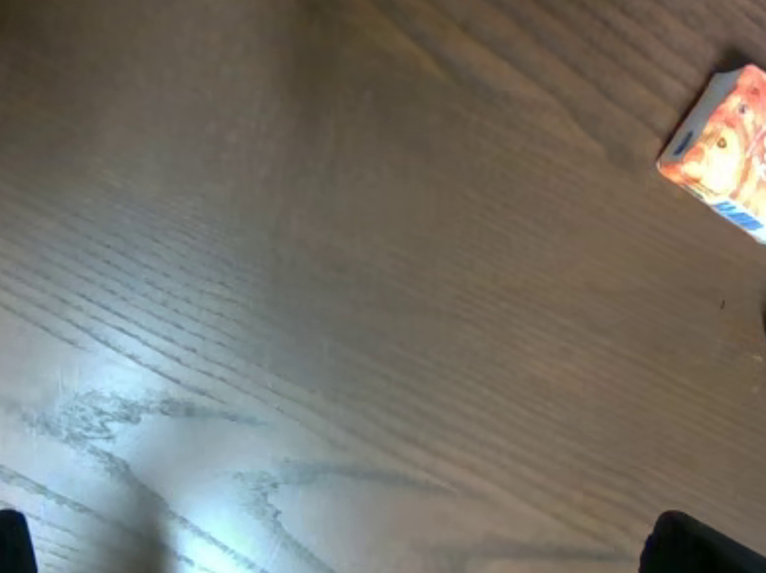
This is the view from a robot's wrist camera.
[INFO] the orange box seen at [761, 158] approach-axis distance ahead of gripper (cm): 21.3
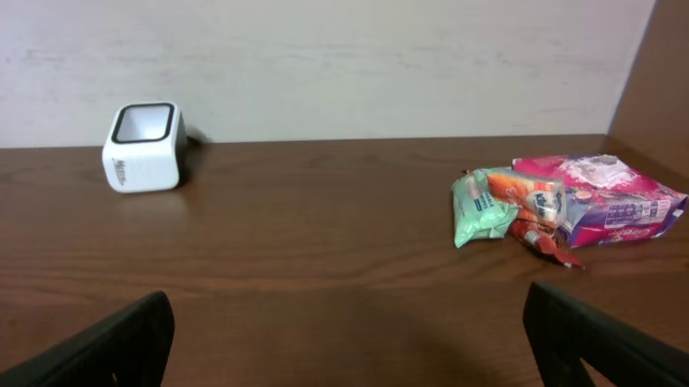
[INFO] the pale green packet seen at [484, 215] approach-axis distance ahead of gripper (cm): 25.6
